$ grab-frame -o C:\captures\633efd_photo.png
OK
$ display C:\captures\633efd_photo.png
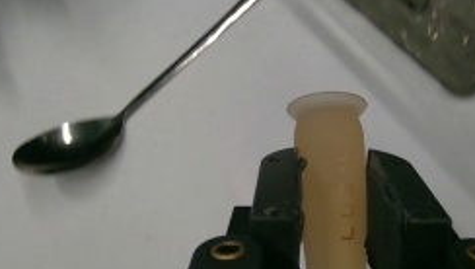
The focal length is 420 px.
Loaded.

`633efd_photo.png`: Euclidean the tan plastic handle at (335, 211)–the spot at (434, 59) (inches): 5.5
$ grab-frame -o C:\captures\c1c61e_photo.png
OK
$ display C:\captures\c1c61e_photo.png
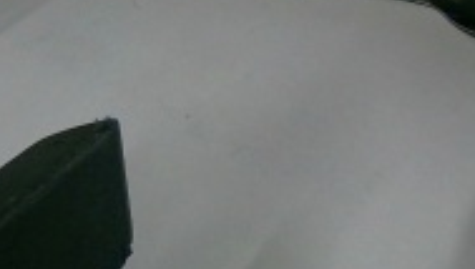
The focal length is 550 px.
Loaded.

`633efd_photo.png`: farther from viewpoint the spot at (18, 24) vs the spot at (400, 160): spot at (18, 24)
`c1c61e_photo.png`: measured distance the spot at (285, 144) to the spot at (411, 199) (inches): 1.5
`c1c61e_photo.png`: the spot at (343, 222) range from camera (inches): 5.5
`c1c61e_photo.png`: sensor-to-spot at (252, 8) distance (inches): 7.3
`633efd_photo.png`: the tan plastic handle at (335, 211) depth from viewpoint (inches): 3.4
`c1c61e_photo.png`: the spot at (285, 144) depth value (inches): 6.0
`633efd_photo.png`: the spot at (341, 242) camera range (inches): 3.3
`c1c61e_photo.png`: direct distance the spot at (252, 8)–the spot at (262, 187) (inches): 2.7
